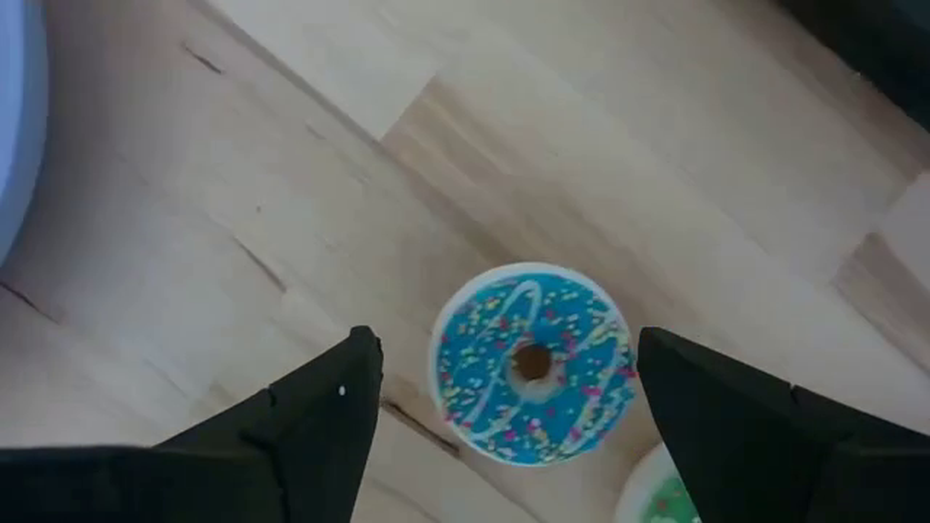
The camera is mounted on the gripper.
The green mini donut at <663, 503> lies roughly 56 mm from the fingertips.
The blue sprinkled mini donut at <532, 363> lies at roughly 101 mm from the camera.
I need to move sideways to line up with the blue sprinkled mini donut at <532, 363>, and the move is 5 mm right.
